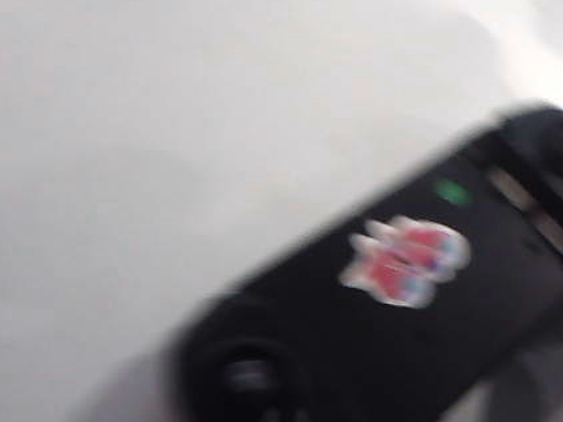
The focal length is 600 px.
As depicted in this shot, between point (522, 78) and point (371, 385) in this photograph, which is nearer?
point (371, 385)

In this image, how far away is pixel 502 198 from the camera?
253 mm

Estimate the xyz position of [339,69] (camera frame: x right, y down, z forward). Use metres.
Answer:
(0.028, -0.070, 0.294)

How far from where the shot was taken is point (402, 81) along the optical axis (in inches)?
11.84

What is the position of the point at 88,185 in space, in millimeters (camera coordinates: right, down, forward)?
(-76, -10, 248)

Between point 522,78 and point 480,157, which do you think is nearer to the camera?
point 480,157

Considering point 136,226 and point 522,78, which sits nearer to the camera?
point 136,226

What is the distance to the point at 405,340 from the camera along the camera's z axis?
22.2 centimetres

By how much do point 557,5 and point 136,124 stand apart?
10.12 inches

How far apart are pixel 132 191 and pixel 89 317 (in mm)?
52

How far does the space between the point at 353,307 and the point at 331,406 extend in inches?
1.42

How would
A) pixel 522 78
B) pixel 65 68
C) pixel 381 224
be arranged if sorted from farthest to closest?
1. pixel 522 78
2. pixel 65 68
3. pixel 381 224

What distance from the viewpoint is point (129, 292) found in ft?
0.78

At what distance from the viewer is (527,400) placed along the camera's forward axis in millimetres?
256

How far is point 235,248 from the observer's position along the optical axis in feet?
0.82

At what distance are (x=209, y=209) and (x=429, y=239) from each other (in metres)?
0.09

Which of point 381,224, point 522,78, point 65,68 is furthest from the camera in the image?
point 522,78

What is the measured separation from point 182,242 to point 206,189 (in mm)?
25

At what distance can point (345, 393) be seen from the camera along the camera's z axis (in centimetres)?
21.0

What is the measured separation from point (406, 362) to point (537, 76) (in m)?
0.19

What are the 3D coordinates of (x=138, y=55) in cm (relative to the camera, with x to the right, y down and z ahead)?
(-6.2, -6.9, 27.2)

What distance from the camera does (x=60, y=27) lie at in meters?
0.27

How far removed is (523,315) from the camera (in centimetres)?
23.4
